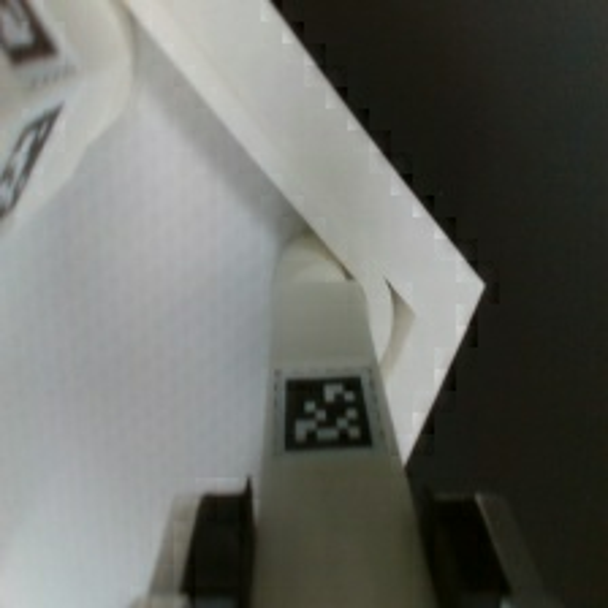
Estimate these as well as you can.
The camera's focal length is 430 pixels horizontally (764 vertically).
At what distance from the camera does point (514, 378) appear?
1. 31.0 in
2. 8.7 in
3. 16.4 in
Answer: 2.
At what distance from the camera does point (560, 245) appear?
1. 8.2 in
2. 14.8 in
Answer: 1.
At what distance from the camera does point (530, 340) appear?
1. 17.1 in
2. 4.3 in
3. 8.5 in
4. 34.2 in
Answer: 3.
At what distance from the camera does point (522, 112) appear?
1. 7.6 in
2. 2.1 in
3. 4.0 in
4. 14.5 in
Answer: 1.
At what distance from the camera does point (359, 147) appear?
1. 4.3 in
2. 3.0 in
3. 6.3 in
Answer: 3.
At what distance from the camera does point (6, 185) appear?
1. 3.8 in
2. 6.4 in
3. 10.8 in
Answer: 1.
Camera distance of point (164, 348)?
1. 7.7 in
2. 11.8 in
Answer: 1.
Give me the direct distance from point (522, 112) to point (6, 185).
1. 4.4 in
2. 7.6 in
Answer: 2.
